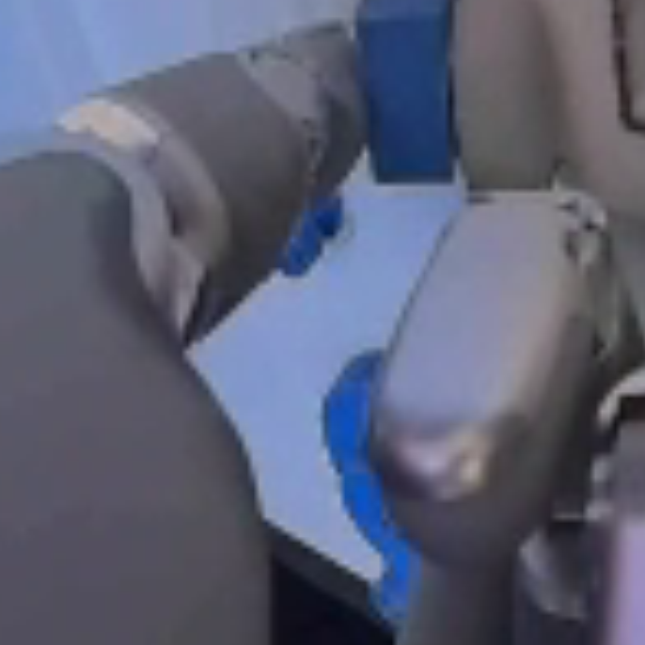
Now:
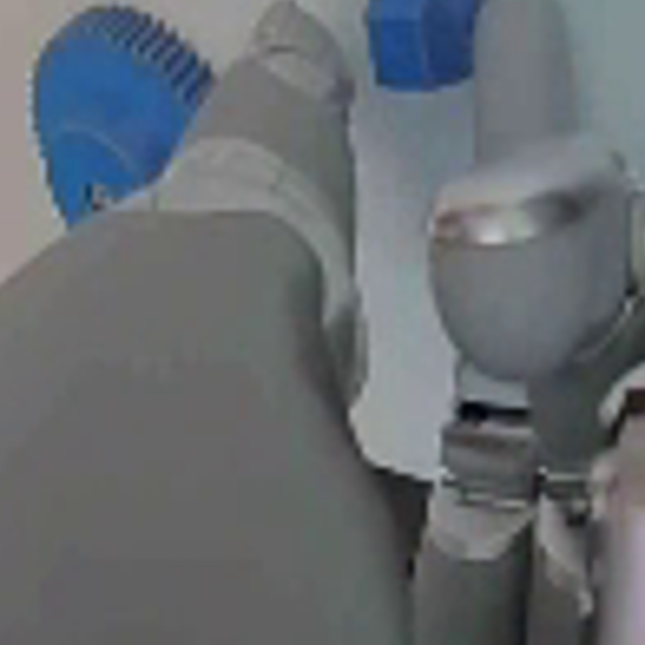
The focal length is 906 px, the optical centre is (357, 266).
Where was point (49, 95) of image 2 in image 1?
[347, 428]
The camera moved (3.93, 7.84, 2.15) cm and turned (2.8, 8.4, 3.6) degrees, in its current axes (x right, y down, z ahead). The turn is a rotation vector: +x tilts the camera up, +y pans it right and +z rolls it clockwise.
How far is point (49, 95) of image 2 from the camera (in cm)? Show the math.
Match in image 1: (347, 428)
Lens distortion: too large to triangulate
Depth ≈ 20.6 cm
